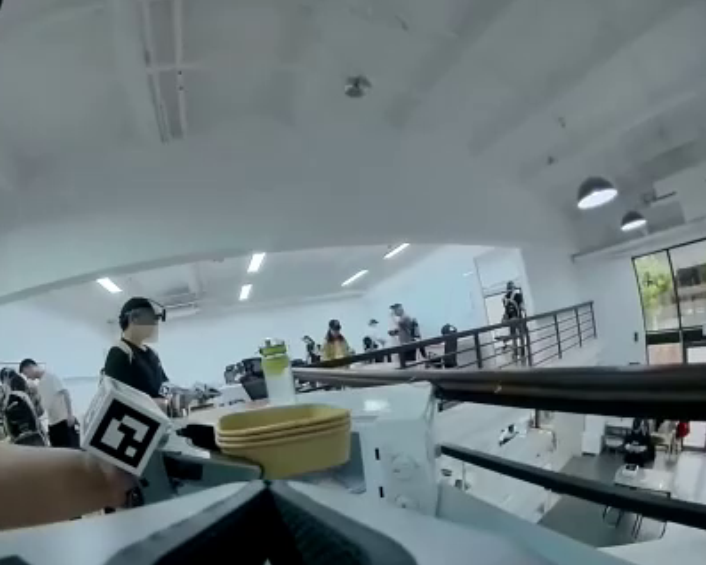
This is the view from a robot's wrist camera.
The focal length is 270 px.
Input: The surface at x=313, y=437: more than 0.38 m from the lens or not?
Output: No.
Input: How far away does the surface at x=224, y=336 sit from the point where this was shot in m?
Output: ~5.22 m.
Input: What's the z-distance of the surface at x=98, y=503 from the camera in m?
Output: ~0.12 m.
Input: Looking at this photo, what's the depth of the surface at x=447, y=215 in m?
Output: ~3.64 m.
Input: Distance, the surface at x=98, y=503 to the surface at x=176, y=125 in m?
Output: ~2.89 m.
